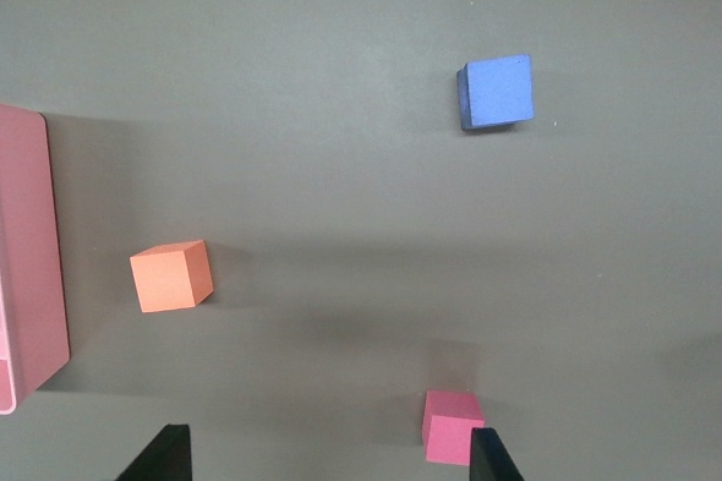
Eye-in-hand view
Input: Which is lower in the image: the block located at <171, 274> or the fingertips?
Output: The fingertips
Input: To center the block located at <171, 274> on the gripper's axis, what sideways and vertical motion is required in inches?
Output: 7.5 left, 0.6 up
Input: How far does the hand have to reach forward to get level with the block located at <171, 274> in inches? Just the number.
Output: 13.1
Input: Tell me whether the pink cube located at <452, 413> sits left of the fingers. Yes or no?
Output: No
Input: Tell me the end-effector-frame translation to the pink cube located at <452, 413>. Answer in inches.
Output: 4.4 right, 5.7 down, 14.1 forward
